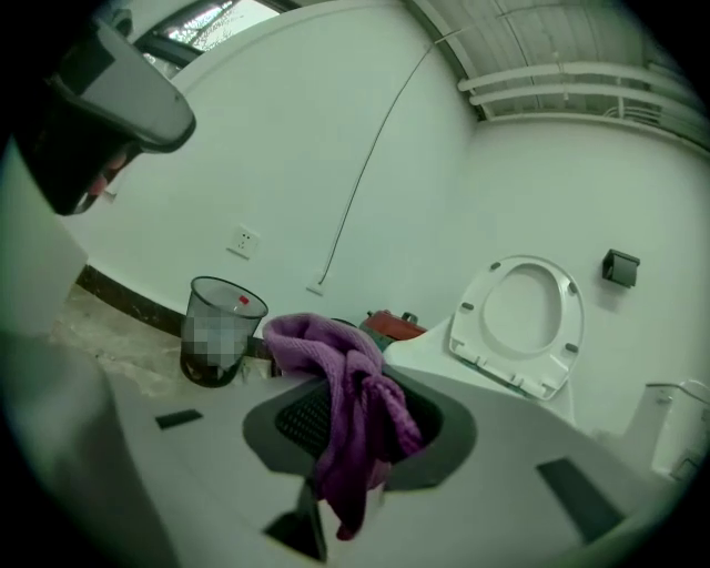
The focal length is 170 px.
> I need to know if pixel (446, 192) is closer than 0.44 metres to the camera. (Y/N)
N
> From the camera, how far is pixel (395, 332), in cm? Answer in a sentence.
Relative to the camera, pixel (395, 332) sits at a depth of 61.4 centimetres.
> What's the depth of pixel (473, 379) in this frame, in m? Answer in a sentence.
From where the picture was taken, pixel (473, 379) is about 0.334 metres away.
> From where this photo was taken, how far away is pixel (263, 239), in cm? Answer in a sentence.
The camera sees pixel (263, 239) at a depth of 54.7 centimetres.
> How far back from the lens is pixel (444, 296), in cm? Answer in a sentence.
The camera sees pixel (444, 296) at a depth of 93.0 centimetres.
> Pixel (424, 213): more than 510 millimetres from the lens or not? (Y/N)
Y
